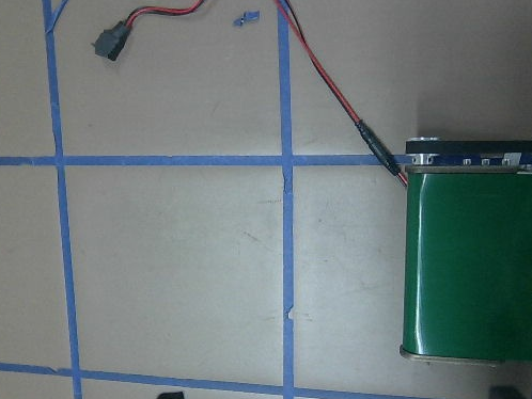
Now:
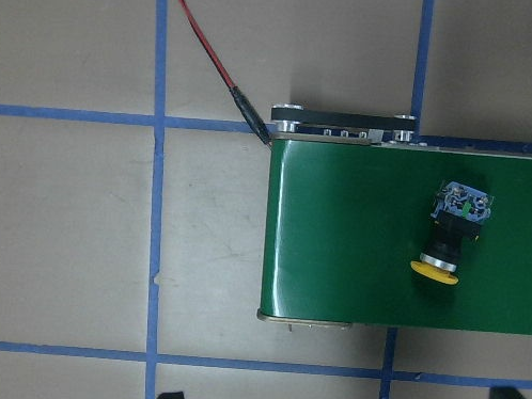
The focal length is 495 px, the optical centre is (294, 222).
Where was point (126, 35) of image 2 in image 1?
[252, 81]
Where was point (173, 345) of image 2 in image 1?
[310, 379]
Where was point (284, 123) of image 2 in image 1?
[421, 156]
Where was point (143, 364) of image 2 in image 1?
[281, 397]
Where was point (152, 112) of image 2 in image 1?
[280, 152]
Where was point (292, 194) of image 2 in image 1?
[432, 228]
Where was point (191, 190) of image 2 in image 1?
[321, 225]
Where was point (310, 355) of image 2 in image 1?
[450, 389]
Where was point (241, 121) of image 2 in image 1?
[369, 153]
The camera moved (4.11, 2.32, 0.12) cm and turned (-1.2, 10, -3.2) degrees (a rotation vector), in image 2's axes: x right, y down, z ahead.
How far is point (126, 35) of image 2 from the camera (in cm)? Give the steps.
Same point in image 1: (252, 81)
Lens distortion: small
Without the rotation = (252, 81) rotated by (1.2, -10, 3.2) degrees = (171, 61)
Disparity in x = 171 − 126 = 45 px
Pixels from centre = 171 − 294 = -123 px
Depth = (focal length × move right − pixels from centre × move ahead) / disparity = (495 × 4.11 − (-123) × 0.12) / 45 = (2034.45 − (-14.76)) / 45 = 2049.21 / 45 = 45.5 cm
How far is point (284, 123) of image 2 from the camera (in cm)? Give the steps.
Same point in image 1: (421, 156)
Lens distortion: small
Without the rotation = (421, 156) rotated by (1.2, -10, 3.2) degrees = (336, 152)
Disparity in x = 336 − 284 = 52 px
Pixels from centre = 336 − 294 = 42 px
Depth = (focal length × move right − pixels from centre × move ahead) / disparity = (495 × 4.11 − 42 × 0.12) / 52 = (2034.45 − 5.04) / 52 = 2029.41 / 52 = 39.0 cm
